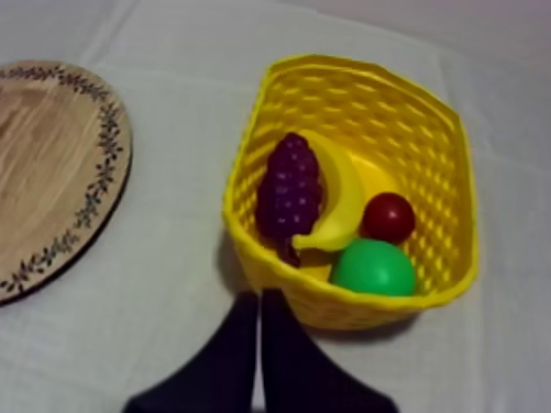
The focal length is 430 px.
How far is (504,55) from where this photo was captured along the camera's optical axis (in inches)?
23.12

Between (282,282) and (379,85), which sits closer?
(282,282)

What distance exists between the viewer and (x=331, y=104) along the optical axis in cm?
39.1

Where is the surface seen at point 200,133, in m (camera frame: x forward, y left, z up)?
(0.414, 0.074, 0.072)

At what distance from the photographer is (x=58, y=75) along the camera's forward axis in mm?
418

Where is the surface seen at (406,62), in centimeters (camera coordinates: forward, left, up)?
(54.1, -17.9, 19.8)

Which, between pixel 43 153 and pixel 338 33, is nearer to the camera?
pixel 43 153

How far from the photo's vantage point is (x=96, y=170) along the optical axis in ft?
1.18

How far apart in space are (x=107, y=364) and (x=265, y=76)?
0.818ft

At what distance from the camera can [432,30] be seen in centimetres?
57.7

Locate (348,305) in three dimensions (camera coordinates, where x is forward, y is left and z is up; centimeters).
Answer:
(24.4, -4.3, -5.8)

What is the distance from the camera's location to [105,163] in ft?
1.20

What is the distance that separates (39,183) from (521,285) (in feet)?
1.58

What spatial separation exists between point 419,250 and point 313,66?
0.595ft

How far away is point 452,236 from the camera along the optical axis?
311 millimetres

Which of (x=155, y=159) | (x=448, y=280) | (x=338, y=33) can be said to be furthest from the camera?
(x=338, y=33)

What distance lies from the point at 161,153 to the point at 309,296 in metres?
0.22

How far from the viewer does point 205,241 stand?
0.35 meters

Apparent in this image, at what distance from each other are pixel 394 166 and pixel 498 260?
147 millimetres

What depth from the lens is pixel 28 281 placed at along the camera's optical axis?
292 millimetres

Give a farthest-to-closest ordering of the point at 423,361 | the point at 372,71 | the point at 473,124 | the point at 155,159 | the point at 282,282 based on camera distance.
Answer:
the point at 473,124
the point at 155,159
the point at 372,71
the point at 423,361
the point at 282,282

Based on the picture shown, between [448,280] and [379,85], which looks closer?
[448,280]

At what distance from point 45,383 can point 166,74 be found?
34.2cm
